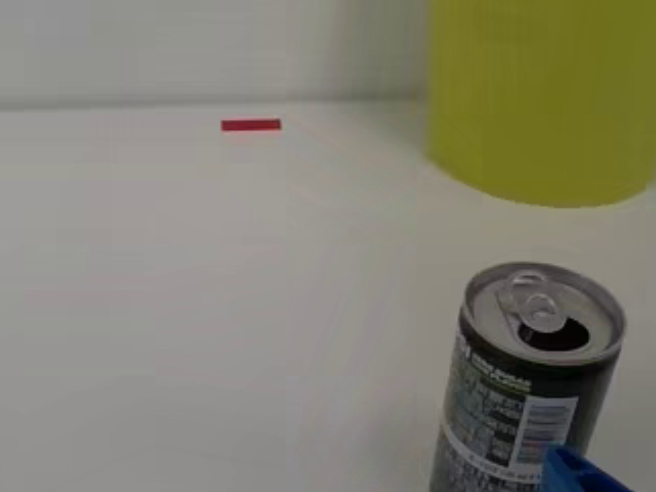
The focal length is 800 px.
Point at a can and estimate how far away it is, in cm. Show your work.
Location: (522, 409)
Edges: (447, 392), (594, 428)
Span in pixels = sqrt((594 - 447)**2 + (428 - 392)**2) = 151 px
Real span ~ 4.9 cm
Distance = focal length * real span / span in pixels = 800 * 4.9 / 151 = 26.0 cm
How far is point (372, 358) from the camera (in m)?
0.40
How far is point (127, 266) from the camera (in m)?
0.47
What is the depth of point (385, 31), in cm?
62.1
